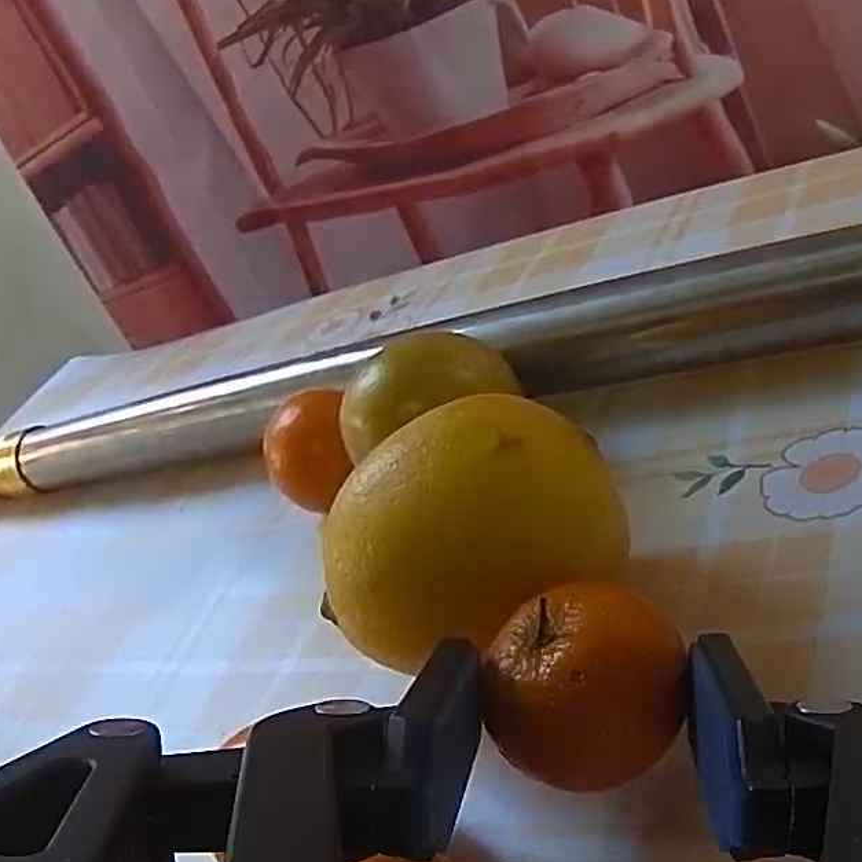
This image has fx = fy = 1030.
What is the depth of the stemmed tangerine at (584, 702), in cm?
13.8
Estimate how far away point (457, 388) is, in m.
0.247
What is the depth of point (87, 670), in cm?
28.2
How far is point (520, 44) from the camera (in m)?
0.685
